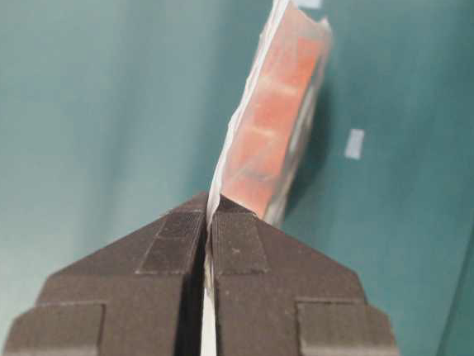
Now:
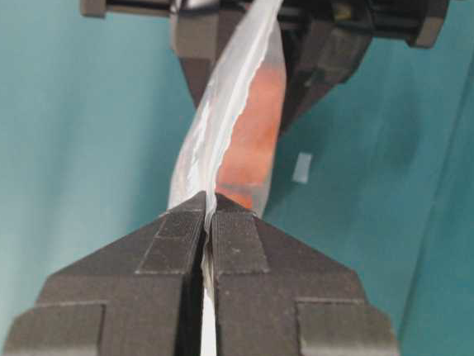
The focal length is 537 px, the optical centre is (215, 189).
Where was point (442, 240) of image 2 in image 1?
out of view
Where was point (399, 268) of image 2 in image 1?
[448, 247]
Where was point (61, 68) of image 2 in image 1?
[127, 43]
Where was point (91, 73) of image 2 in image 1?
[155, 48]
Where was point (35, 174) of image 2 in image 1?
[99, 144]
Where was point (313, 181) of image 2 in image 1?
[365, 157]
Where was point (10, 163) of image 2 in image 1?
[75, 133]
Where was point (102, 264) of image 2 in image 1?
on the gripper
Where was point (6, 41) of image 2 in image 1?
[76, 17]
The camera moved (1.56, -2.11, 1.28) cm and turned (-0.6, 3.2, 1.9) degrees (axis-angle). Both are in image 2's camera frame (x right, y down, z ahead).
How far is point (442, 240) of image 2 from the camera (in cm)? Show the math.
Same point in image 1: out of view, so can't triangulate
Estimated depth ~ 34.3 cm
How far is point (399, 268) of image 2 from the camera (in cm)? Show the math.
Same point in image 1: (448, 247)
Lens distortion: small
With the camera's turn undone = (448, 247) rotated by (0.6, -3.2, -1.9) degrees = (415, 233)
Disparity in y = 233 - 268 = -35 px
Pixels from centre = 233 - 189 = 44 px
Depth = (focal length * move down - pixels from centre * move ahead) / disparity = (537 * (-2.11) - 44 * 1.28) / (-35) = (-1133.07 - 56.32) / (-35) = -1189.39 / (-35) = 34.0 cm
